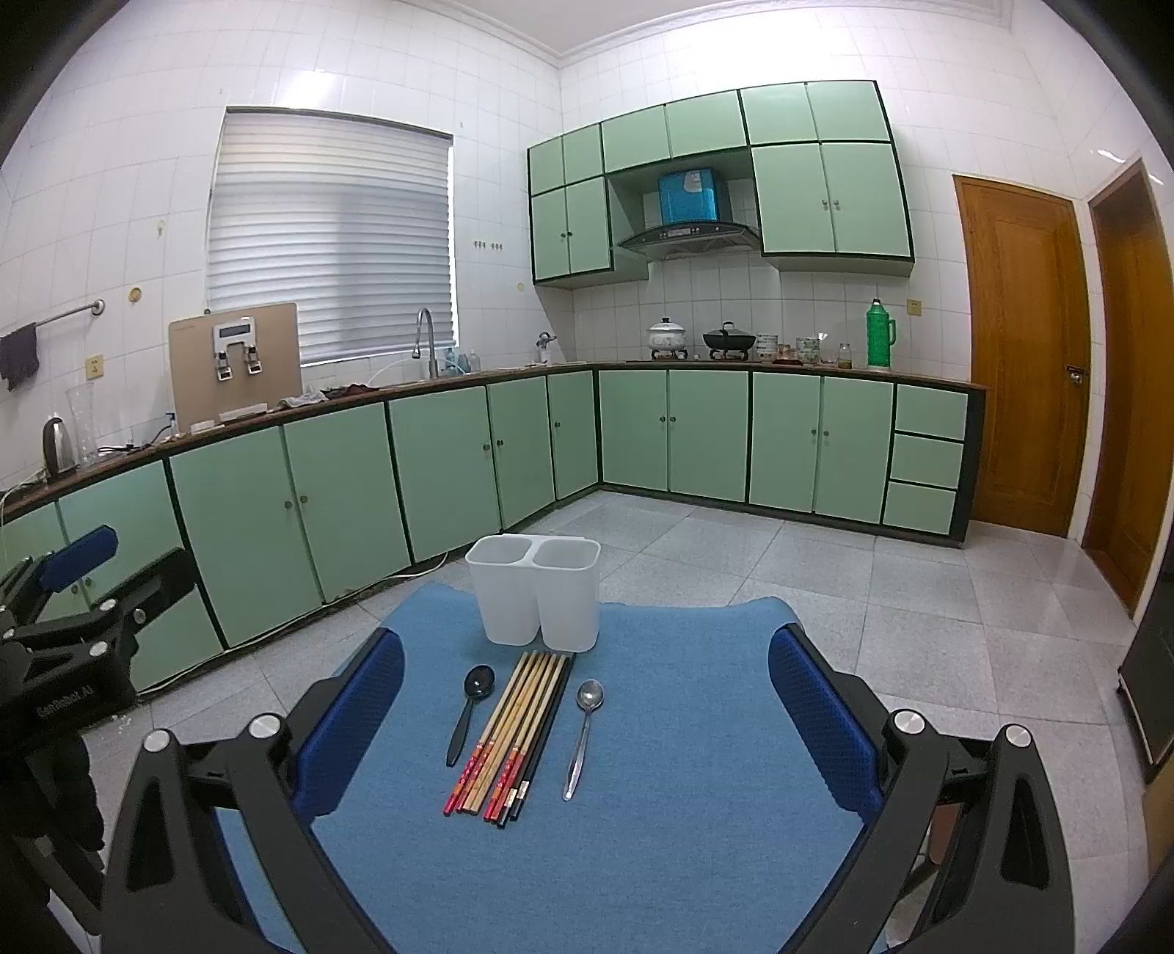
A horizontal line sweeps up the photo from the bottom edge. Which of the black spoon near (478, 684) or the sink tap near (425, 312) does it touch first?
=> the black spoon
If a level laser beam moves downward across the image from its top, which of the sink tap or the silver spoon near (588, 697) does it cross first?
=> the sink tap
